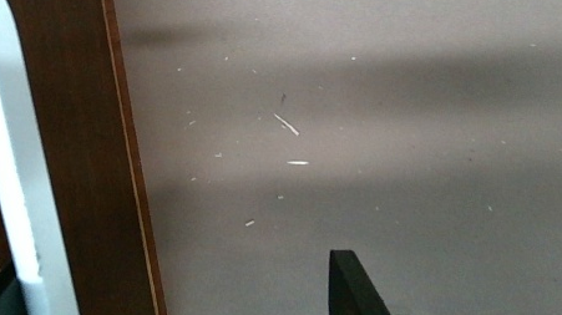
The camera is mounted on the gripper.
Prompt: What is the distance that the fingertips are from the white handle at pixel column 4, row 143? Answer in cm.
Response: Around 7.8 cm

